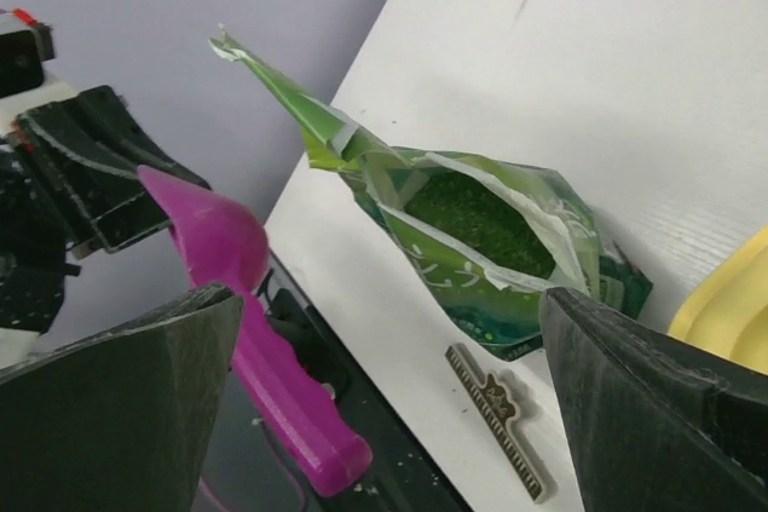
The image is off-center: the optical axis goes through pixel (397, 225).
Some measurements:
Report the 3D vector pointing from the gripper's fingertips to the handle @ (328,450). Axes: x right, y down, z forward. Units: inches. [-0.8, 2.3, 1.2]
